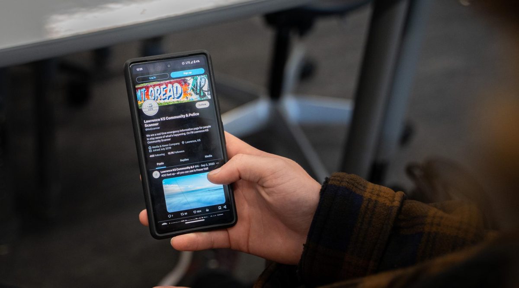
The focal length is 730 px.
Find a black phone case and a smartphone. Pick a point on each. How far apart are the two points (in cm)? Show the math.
Black phone case: at (142, 152), depth ≈ 66.3 cm
Smartphone: at (179, 142), depth ≈ 67.0 cm
Offset in the image plane ≈ 3.4 cm
Depth offset = 67.0 - 66.3 = 0.7 cm
Total distance = √(offset in the image plane² + depth offset²) = √(3.4² + 0.7²) = 3.5 cm
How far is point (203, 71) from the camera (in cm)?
67.8
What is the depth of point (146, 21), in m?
0.629
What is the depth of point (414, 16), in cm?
93.6
